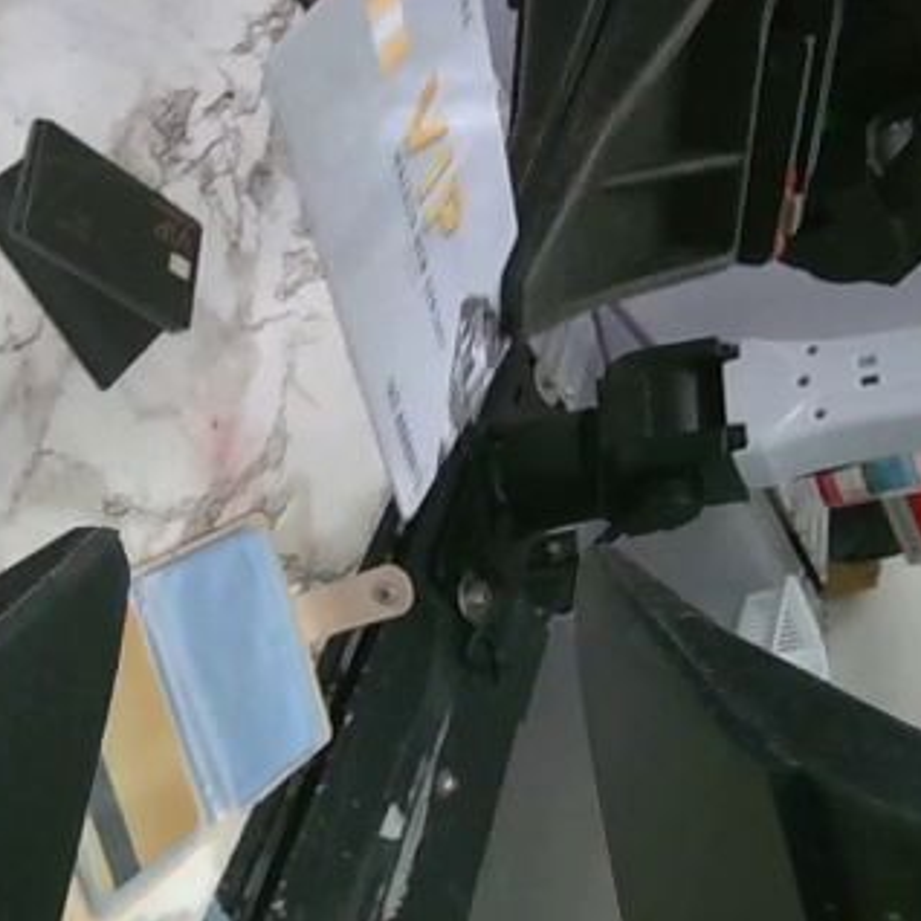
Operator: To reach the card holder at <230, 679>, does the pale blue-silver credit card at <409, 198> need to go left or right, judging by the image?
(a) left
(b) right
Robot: a
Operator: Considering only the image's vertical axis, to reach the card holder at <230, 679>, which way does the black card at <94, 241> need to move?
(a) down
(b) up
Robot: a
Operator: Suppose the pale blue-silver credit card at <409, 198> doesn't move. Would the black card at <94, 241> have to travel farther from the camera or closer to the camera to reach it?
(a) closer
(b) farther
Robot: a
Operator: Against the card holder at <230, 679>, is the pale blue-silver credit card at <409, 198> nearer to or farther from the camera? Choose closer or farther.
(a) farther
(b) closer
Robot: b
